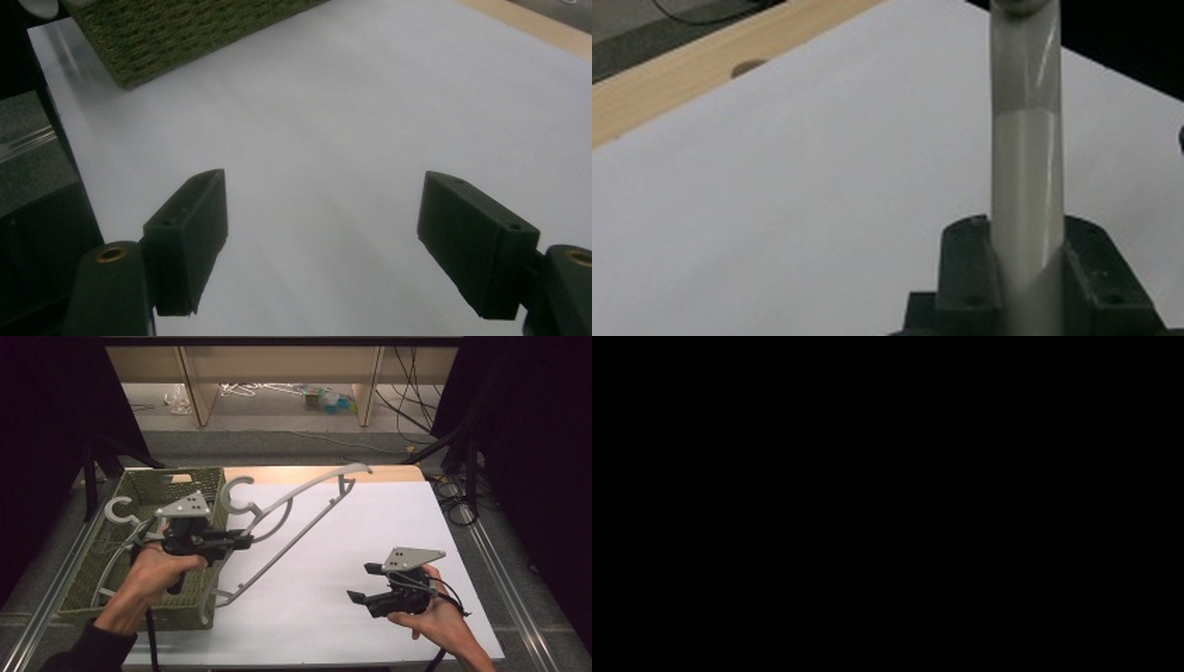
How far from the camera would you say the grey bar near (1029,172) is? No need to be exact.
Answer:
103 mm
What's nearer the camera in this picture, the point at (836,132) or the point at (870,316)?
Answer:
the point at (870,316)
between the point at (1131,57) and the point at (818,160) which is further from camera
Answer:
the point at (1131,57)
